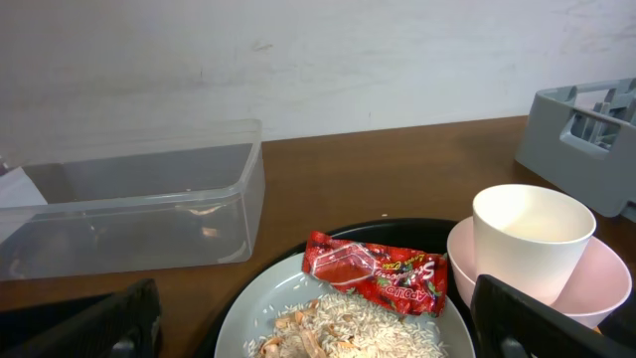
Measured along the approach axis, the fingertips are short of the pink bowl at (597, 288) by 11.2 cm.
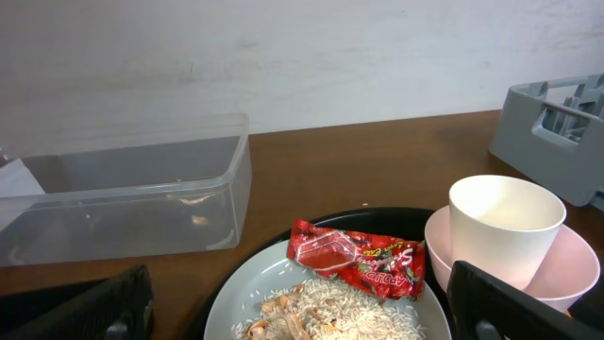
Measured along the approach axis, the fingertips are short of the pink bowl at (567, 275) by 11.3 cm.
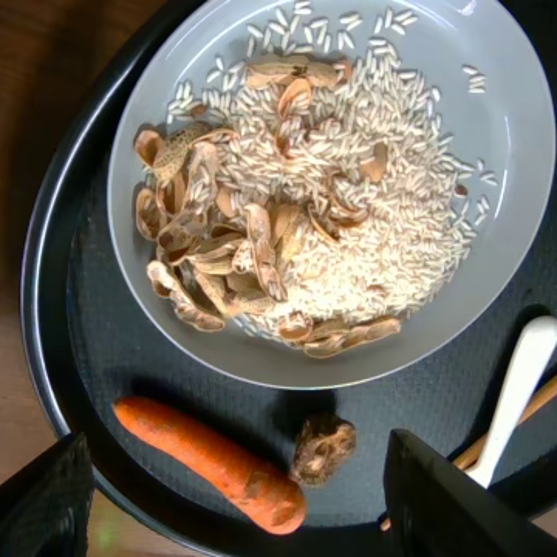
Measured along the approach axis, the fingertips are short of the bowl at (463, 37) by 14.6 cm.
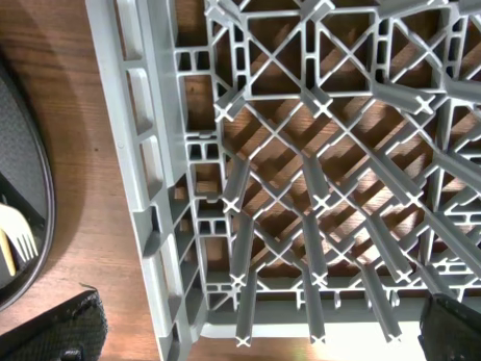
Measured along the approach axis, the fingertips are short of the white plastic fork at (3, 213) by 19.1 cm.
